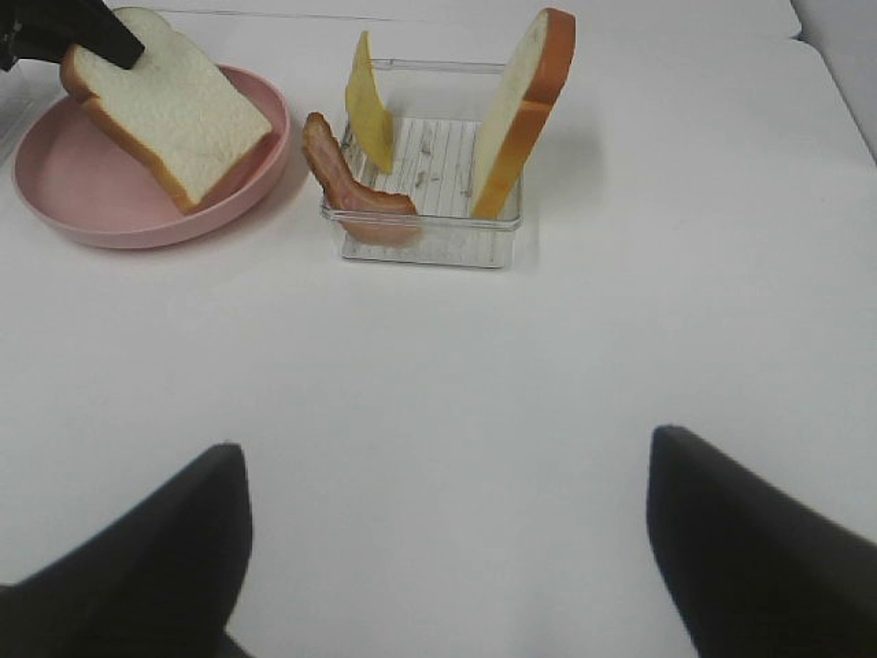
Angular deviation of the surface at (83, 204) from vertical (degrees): 89 degrees
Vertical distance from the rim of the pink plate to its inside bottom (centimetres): 2.4 cm
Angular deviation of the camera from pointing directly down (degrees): 38 degrees
